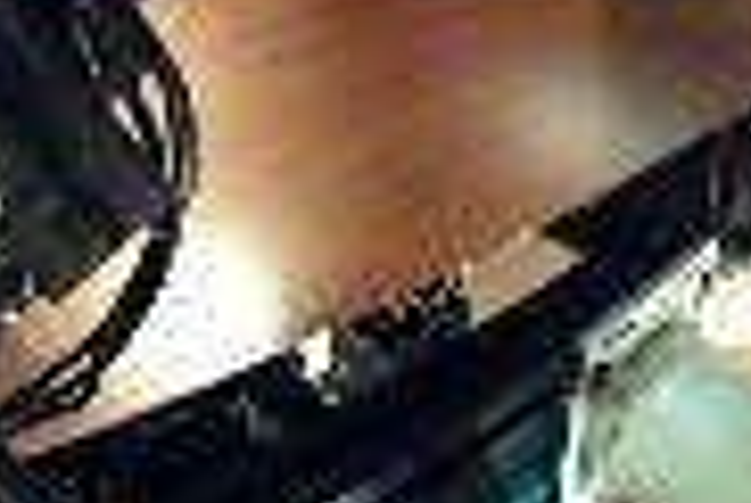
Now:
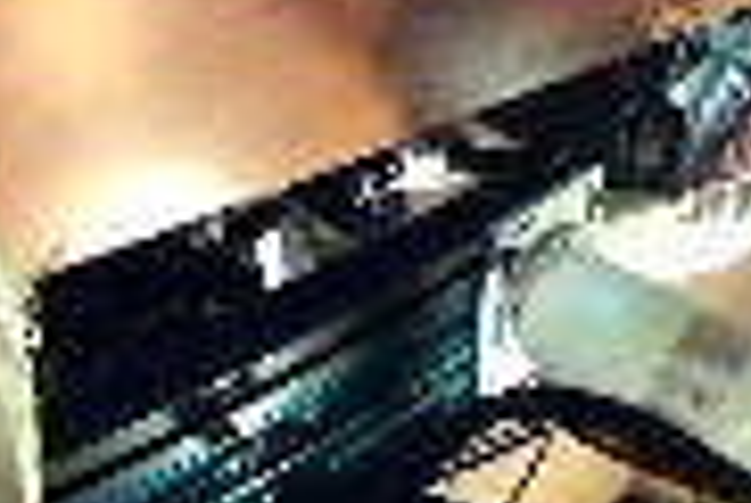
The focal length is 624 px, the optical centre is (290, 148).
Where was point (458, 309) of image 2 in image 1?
[534, 444]
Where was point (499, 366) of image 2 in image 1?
[585, 502]
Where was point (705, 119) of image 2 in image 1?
out of view
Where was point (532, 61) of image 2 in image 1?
[649, 126]
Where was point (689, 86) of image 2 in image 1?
out of view
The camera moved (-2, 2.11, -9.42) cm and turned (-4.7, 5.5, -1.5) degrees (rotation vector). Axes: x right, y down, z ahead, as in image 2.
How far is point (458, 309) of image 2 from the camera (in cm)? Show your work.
Match in image 1: (534, 444)
Lens distortion: too large to triangulate
Depth by eye ~ 39.7 cm
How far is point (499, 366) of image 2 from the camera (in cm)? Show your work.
Match in image 1: (585, 502)
Lens distortion: too large to triangulate
Depth by eye ~ 43.6 cm
